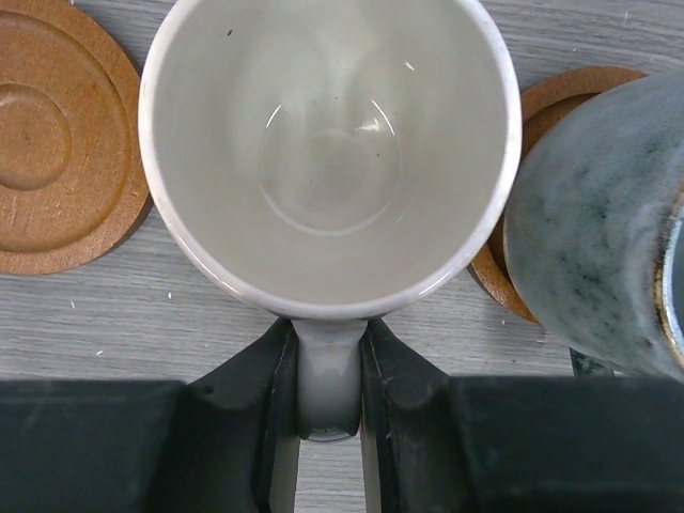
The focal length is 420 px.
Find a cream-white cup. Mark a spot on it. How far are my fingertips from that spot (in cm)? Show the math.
Where the fingertips would meet: at (330, 311), depth ~ 14.9 cm
Cream-white cup: at (331, 143), depth ~ 16.0 cm
Forward = object depth - fingertip depth = 16.0 - 14.9 = 1.1 cm
Right of the fingertips ~ 0.1 cm
Down from the fingertips ~ -6.3 cm
Total distance = sqrt(forward**2 + right**2 + down**2) = sqrt(1.1**2 + 0.1**2 + (-6.3)**2) = 6.4 cm
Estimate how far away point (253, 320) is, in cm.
18.9
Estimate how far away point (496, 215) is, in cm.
9.3
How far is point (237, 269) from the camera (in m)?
0.09
